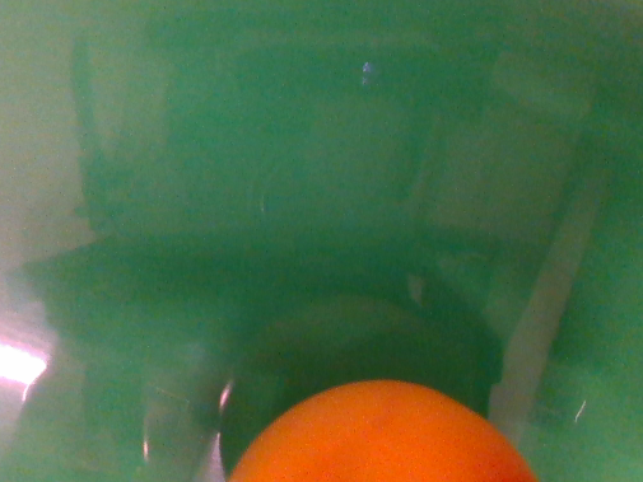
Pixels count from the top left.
1. How far from the camera would you say the spot at [69, 74] is? Tell me briefly.
144 mm.
2. Checking: how far is the spot at [606, 285] from my camera right now? Tell me briefly.
Roughly 163 mm from the viewpoint.
3. How far does the camera sit from the spot at [348, 473]? Tell me briefly.
Close to 124 mm.
